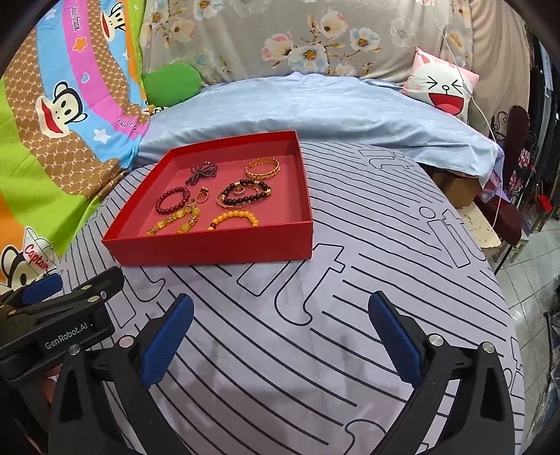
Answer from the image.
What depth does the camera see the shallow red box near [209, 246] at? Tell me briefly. About 19.4cm.
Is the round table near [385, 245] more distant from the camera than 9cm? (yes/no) yes
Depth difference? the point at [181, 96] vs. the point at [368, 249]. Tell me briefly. It's 64.6cm farther away.
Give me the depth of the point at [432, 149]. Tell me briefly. The depth is 44.1cm.
